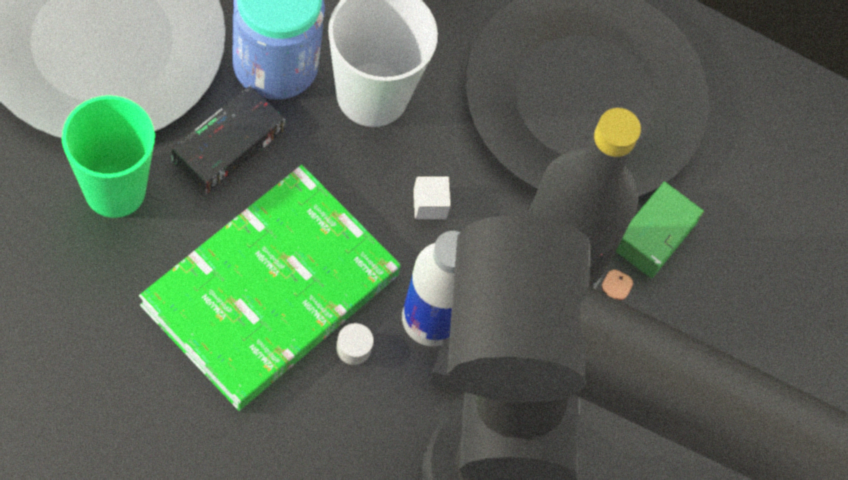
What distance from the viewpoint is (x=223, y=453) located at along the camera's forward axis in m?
1.47

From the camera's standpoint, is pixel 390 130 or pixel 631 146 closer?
pixel 631 146

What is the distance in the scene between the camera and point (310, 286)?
1.51 m

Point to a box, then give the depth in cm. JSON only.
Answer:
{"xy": [658, 229], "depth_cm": 155.7}

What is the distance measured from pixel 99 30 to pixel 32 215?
0.18 metres

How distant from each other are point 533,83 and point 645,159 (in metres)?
0.12

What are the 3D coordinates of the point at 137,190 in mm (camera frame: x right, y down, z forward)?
(-237, -41, 1501)

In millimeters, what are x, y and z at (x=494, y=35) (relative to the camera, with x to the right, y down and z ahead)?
(63, -184, 1632)

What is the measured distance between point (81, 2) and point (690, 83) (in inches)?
21.62

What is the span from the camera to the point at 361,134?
159.6 cm

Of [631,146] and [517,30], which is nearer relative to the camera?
[631,146]

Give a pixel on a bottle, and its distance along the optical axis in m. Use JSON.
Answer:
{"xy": [432, 292], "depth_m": 1.426}

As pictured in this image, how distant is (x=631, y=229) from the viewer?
1.55 m

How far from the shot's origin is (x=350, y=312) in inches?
59.80

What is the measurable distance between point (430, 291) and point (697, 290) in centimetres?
27.3

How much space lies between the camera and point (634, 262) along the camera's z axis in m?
1.57

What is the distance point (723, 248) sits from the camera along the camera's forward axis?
1.59 meters

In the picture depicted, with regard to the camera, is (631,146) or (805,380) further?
(805,380)

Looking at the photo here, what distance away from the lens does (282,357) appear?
1485mm
